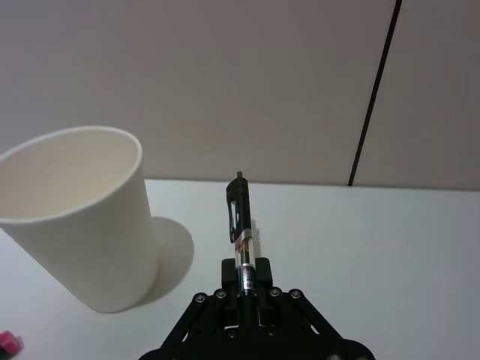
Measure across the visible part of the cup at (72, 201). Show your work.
Actual size: about 12.5 cm
Edges: (61, 129), (89, 306)
Size in pixels = sqrt((89 - 61)^2 + (306 - 129)^2) = 179 px
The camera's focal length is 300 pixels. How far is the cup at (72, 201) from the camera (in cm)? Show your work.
Distance = focal length * actual size / size in pixels = 300 * 12.5 / 179 = 20.9 cm
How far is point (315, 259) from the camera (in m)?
0.251
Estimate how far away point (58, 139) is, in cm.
19.2
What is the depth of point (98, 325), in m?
0.217
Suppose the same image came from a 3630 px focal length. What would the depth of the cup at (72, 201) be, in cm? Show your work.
Distance = focal length * actual size / size in pixels = 3630 * 12.5 / 179 = 253.5 cm
